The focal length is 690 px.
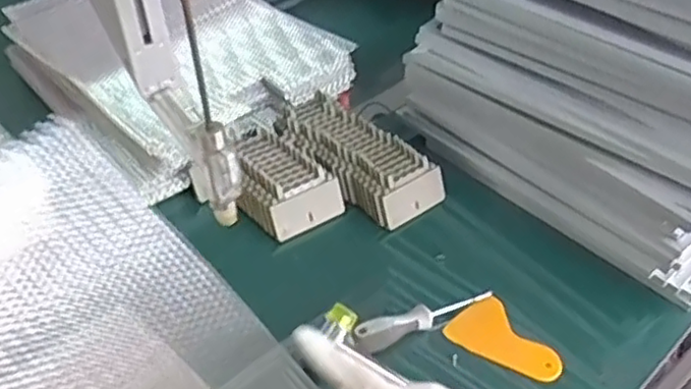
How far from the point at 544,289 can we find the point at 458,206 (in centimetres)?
13.8

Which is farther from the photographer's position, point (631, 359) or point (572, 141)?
point (631, 359)

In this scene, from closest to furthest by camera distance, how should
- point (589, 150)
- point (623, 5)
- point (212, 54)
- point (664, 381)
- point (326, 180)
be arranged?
point (623, 5) → point (589, 150) → point (326, 180) → point (212, 54) → point (664, 381)

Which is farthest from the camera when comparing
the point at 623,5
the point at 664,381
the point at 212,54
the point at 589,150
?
the point at 664,381

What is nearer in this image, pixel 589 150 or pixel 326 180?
pixel 589 150

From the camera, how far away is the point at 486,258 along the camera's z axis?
0.822 m

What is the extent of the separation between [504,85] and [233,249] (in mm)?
524

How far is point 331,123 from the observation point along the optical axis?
2.555 feet

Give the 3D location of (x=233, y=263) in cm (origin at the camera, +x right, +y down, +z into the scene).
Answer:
(-17.0, 10.5, 104.1)

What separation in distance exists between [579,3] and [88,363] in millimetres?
490

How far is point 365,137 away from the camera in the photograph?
76.5 cm

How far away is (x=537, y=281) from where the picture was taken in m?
0.779

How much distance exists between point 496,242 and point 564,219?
0.328 feet

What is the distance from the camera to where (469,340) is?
634 millimetres

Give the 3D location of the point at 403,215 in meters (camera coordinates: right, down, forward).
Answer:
(0.062, 0.022, 0.735)

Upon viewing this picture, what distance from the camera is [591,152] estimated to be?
644mm

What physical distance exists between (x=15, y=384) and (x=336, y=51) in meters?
0.520

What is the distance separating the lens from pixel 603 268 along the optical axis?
28.46 inches

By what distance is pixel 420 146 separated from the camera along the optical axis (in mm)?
830

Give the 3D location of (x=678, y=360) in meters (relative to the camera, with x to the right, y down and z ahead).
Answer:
(0.427, 0.214, 0.882)

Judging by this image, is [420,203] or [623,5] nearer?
[623,5]

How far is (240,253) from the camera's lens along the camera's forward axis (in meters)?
1.041

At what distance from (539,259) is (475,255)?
3.50 inches
